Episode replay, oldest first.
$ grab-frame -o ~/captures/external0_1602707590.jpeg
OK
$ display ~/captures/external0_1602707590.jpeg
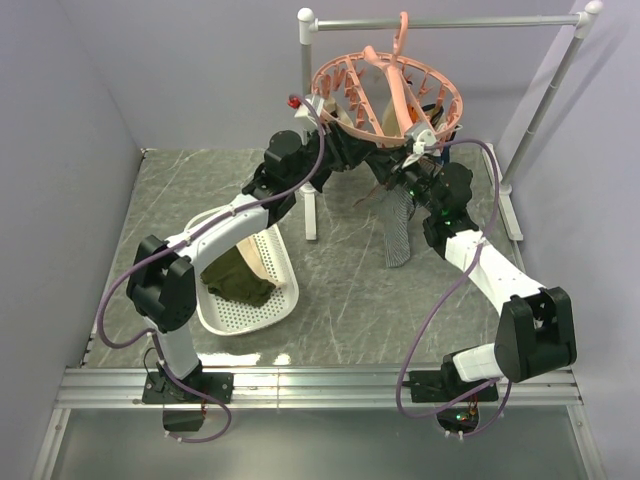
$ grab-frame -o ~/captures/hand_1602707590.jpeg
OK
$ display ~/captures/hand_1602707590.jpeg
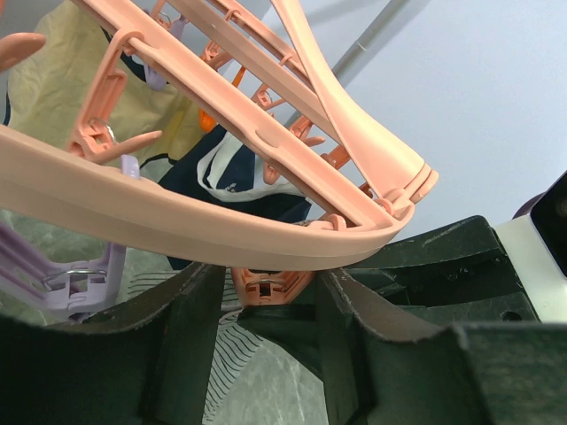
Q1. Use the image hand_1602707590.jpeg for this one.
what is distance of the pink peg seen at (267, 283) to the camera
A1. 151 mm

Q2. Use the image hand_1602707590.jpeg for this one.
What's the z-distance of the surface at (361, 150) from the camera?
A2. 156 mm

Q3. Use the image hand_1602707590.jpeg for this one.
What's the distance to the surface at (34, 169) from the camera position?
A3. 67 mm

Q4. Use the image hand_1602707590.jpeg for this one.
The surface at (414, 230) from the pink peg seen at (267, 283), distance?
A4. 519 mm

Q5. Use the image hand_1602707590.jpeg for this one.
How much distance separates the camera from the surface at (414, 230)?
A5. 611 mm

